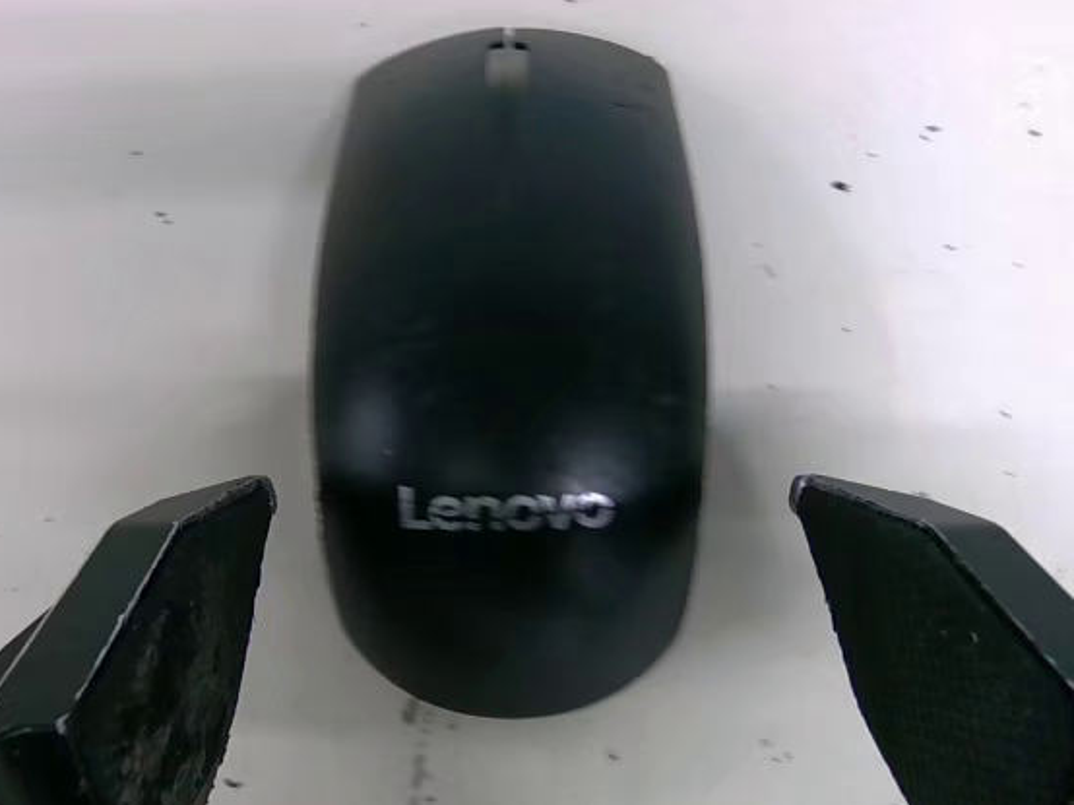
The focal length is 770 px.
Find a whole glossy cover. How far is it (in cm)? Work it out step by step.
Position in the image: (510, 373)
Edges: (313, 372), (706, 372)
Size in the image = 706 − 313 = 393 px
Actual size ≈ 5.3 cm
Distance from the camera = focal length × actual size / size in the image = 770 × 5.3 / 393 = 10.4 cm
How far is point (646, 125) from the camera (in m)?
0.12
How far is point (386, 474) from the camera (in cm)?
9.6
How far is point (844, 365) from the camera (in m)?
0.12
